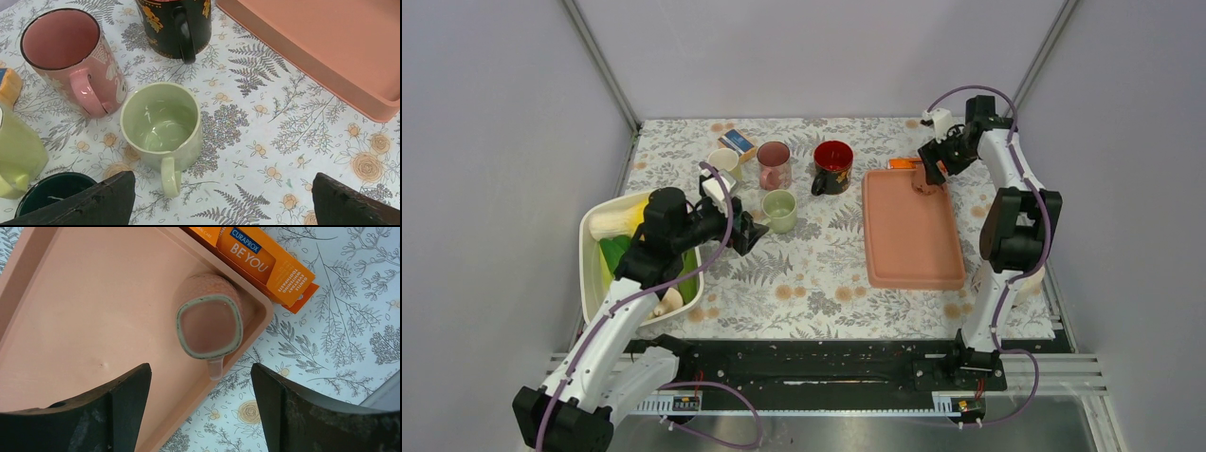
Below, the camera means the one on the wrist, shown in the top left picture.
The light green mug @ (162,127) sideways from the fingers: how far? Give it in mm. left by 85 mm
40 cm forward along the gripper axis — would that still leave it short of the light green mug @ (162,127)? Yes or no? no
